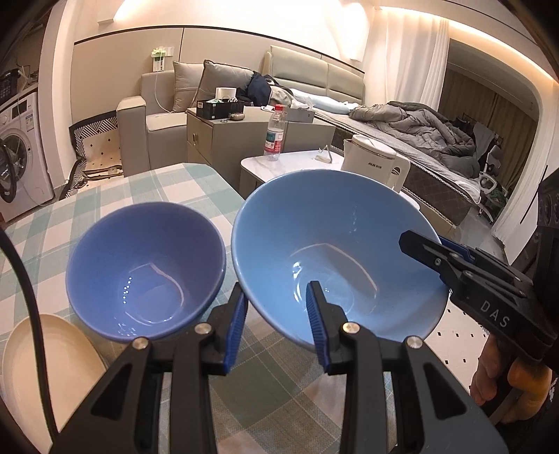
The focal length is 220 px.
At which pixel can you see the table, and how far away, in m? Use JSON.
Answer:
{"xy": [168, 184], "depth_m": 0.428}

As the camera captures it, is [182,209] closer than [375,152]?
Yes

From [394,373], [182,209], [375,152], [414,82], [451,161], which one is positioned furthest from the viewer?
[414,82]

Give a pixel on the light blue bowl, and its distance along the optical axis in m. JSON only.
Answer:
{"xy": [335, 251], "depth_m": 0.217}

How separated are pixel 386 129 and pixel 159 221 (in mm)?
2198

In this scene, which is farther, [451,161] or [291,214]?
[451,161]

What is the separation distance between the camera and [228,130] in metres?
0.76

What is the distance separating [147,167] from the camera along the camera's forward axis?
1176 mm

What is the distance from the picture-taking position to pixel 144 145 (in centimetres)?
106.9

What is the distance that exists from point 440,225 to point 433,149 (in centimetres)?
80.0

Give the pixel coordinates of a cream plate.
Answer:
(69,366)

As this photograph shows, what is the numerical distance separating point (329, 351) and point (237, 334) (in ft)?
0.13

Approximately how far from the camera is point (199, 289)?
0.695 feet

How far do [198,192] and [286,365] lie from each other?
0.36 meters

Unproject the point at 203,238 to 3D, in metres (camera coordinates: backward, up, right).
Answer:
(-0.224, -0.007, -0.081)

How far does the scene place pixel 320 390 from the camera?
0.18 meters

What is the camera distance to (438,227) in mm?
1105

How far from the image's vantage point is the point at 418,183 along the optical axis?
1166 mm

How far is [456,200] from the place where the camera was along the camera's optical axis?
957mm

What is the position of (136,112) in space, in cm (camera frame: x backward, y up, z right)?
(-89.4, 69.2, -81.5)
